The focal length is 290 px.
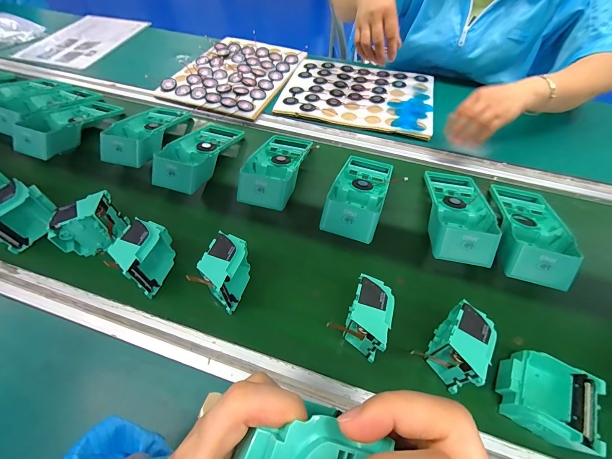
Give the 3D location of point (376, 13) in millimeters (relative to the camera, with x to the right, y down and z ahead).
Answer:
(123, -377, 513)

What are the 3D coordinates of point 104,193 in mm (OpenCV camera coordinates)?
(-274, -49, 401)

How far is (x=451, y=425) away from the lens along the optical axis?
0.366ft

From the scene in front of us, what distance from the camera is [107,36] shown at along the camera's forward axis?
2.652 feet

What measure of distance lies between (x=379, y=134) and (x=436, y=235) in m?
0.270

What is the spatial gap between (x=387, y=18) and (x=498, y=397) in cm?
58.9

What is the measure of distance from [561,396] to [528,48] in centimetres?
67.0

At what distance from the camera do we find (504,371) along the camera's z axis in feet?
1.069

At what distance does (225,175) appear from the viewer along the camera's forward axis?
20.52 inches

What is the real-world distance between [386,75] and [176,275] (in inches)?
25.18

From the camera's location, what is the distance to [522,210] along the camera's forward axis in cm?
45.9

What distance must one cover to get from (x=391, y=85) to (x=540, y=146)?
341 millimetres

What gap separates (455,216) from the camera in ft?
1.480

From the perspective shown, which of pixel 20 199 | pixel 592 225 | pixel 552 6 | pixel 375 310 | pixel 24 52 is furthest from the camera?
pixel 24 52

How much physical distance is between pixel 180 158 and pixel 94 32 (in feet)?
2.115

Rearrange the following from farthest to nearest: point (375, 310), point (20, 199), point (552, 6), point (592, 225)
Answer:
point (552, 6)
point (592, 225)
point (20, 199)
point (375, 310)

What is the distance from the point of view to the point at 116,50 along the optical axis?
2.645ft

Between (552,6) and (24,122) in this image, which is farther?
(552,6)

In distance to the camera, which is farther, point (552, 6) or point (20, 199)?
point (552, 6)

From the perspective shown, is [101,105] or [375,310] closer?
[375,310]

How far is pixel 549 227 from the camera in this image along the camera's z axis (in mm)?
430

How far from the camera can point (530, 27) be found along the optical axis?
1.983 ft

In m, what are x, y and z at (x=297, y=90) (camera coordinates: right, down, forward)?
(-0.019, -0.311, 0.658)
